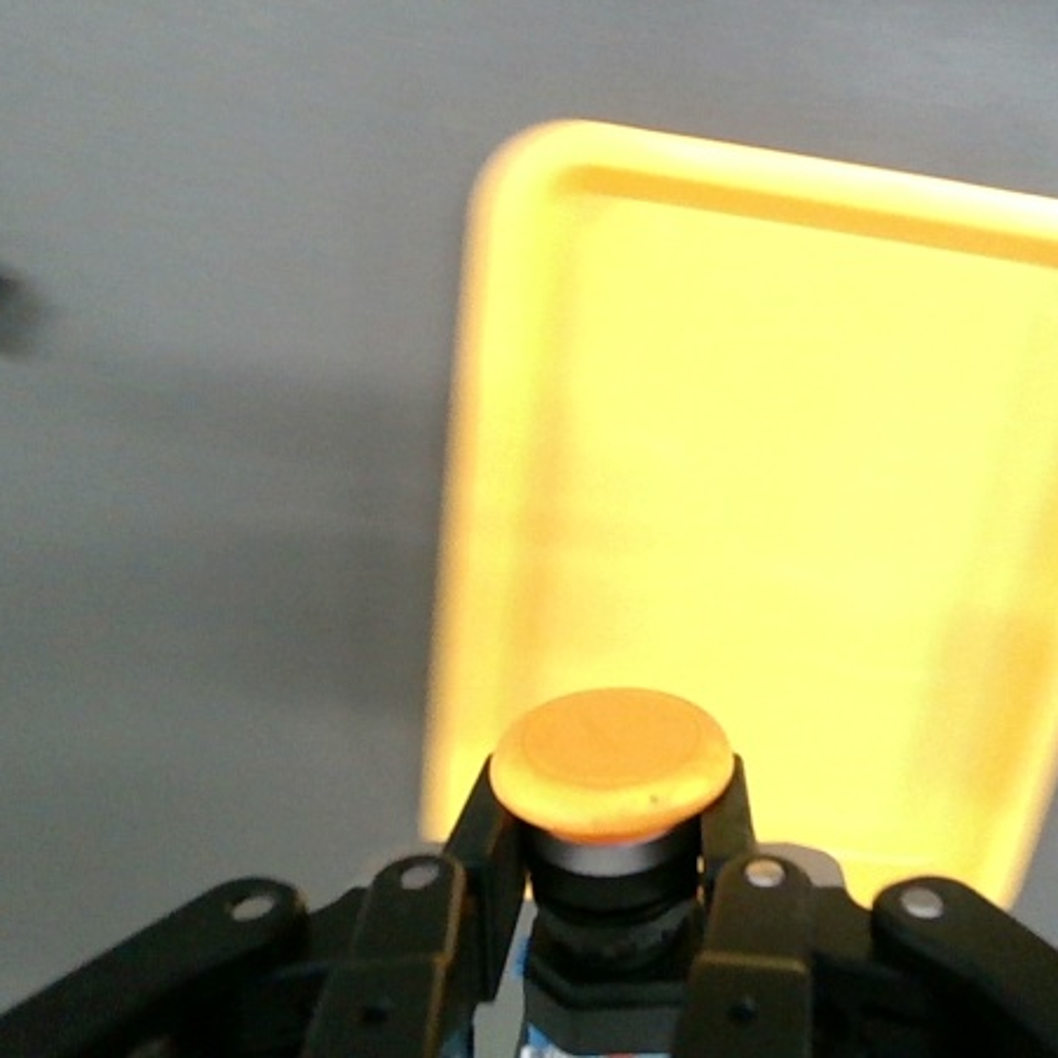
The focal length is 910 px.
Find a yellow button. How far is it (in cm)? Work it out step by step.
Pixel: (597, 765)
Endpoints: (491, 774), (732, 757)
Apparent size = sqrt((732 - 491)^2 + (774 - 757)^2) = 242 px
True size: about 3.8 cm
Depth = focal length * true size / apparent size = 910 * 3.8 / 242 = 14.3 cm
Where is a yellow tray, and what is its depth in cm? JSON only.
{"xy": [812, 425], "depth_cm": 37.5}
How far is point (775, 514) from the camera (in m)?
0.387
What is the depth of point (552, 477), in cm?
38.2
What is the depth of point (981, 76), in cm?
33.6
